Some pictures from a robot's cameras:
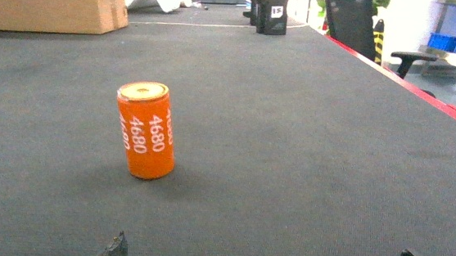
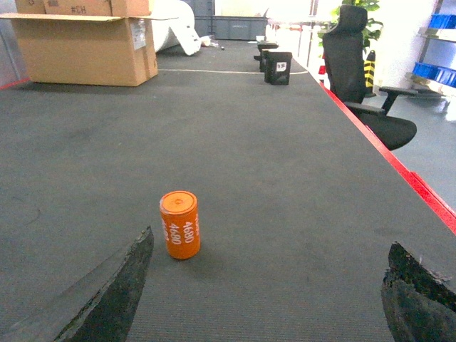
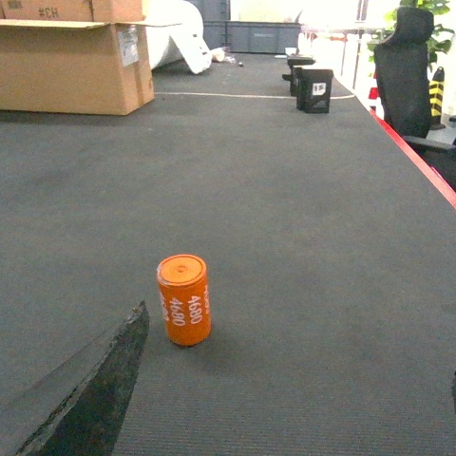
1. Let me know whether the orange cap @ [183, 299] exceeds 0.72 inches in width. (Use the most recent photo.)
Yes
